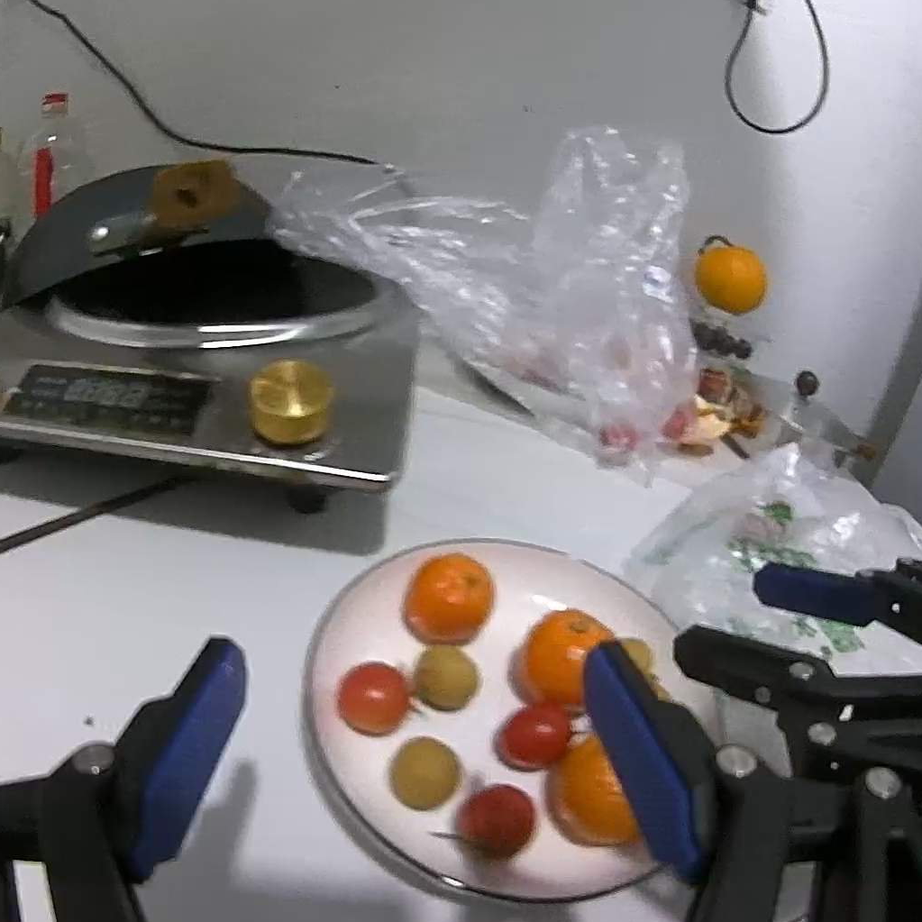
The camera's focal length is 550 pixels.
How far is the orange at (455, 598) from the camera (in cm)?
24.0
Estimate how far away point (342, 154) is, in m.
0.56
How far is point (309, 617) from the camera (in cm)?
25.9
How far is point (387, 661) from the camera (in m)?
0.23
